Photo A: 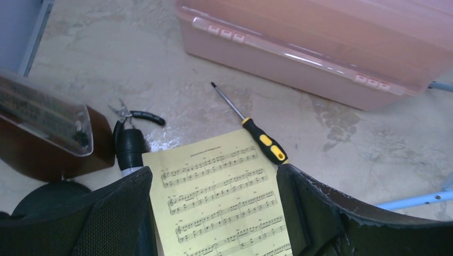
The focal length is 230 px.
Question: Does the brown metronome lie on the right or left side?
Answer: left

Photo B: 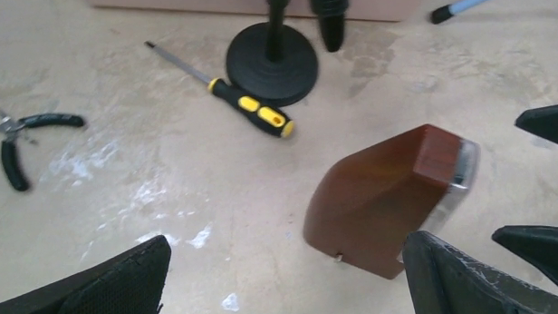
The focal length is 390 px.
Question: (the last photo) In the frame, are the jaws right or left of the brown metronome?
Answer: left

